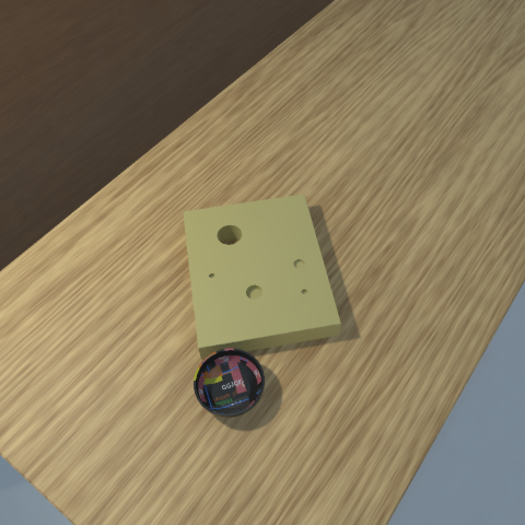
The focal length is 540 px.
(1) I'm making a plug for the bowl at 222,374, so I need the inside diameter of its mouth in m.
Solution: about 0.075 metres
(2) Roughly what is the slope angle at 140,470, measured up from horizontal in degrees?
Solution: about 0°
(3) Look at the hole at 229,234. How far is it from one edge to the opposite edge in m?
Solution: about 0.033 metres
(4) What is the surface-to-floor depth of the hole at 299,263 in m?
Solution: about 0.005 metres
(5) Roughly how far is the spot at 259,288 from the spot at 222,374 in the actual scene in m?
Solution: about 0.115 metres
